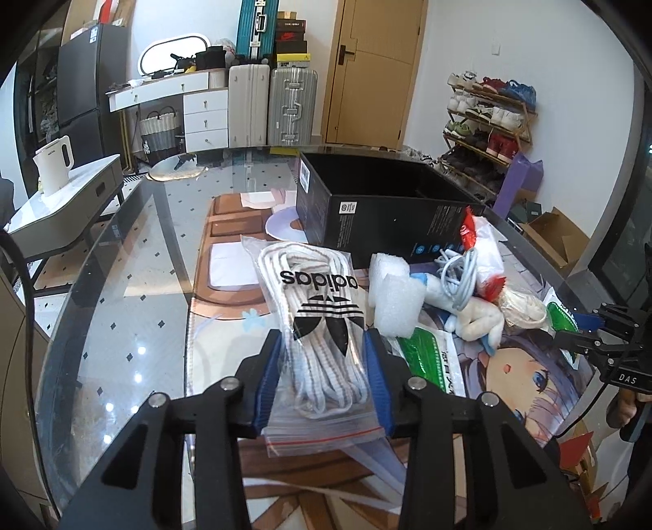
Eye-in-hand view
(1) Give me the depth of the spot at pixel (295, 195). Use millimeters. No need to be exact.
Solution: From the viewpoint of this photo, the spot at pixel (295, 195) is 334 mm away.
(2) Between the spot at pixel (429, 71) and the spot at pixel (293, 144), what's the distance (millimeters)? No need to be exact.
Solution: The Euclidean distance from the spot at pixel (429, 71) to the spot at pixel (293, 144) measures 1621 mm.
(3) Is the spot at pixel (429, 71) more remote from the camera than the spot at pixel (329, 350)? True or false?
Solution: True.
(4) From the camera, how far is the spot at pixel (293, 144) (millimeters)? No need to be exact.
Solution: From where the picture was taken, the spot at pixel (293, 144) is about 1756 mm away.
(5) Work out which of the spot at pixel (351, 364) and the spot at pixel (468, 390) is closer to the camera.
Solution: Of the spot at pixel (351, 364) and the spot at pixel (468, 390), the one in front from the camera's view is the spot at pixel (351, 364).
